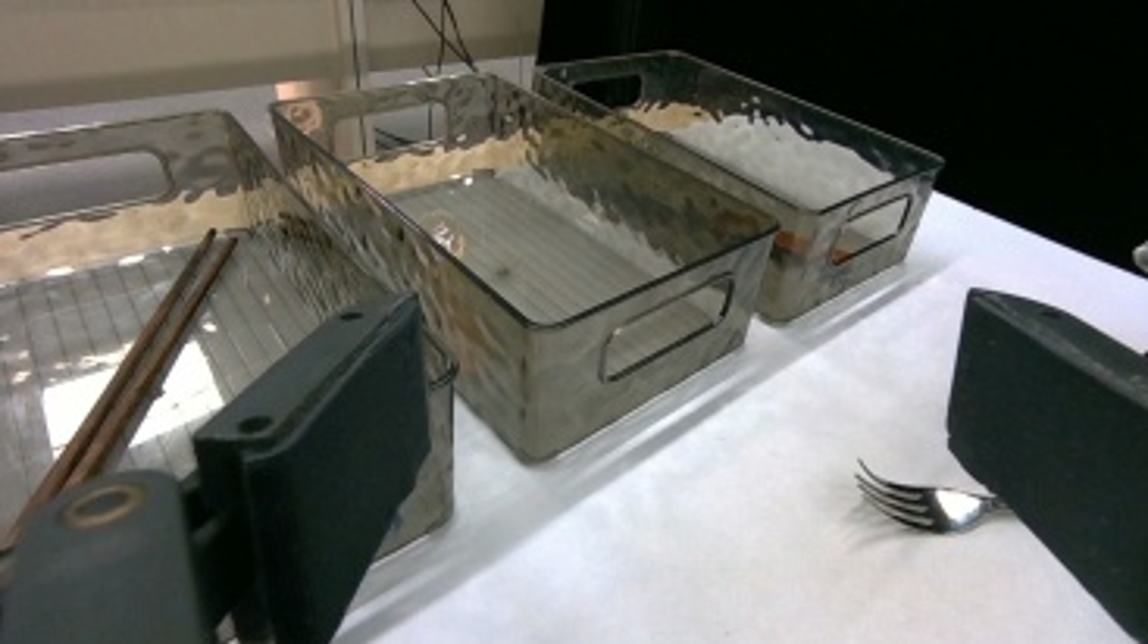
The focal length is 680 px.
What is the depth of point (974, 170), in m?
0.961
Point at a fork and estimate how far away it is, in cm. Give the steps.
Location: (933, 508)
Opposite edges: (861, 487), (982, 519)
Apparent span = √((982 - 861)² + (519 - 487)²) = 125 px
Real span ≈ 5.3 cm
Depth = focal length · real span / apparent span = 680 · 5.3 / 125 = 28.8 cm
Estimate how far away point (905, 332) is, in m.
0.406
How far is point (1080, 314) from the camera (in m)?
0.449
